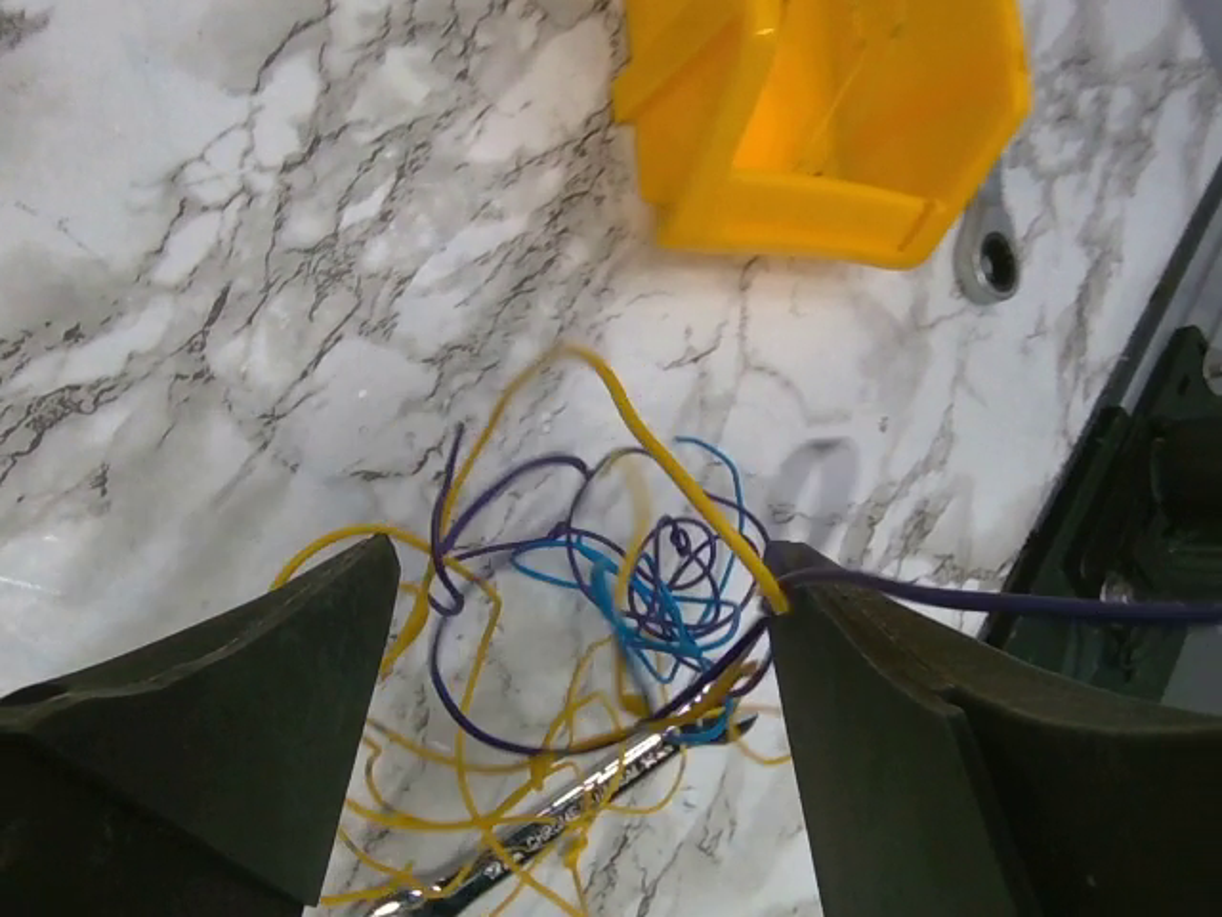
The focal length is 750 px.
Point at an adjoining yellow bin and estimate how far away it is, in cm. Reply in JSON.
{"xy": [833, 128], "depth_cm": 30.4}
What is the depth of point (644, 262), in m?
0.26
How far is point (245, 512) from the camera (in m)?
0.20
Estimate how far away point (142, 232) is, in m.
0.19
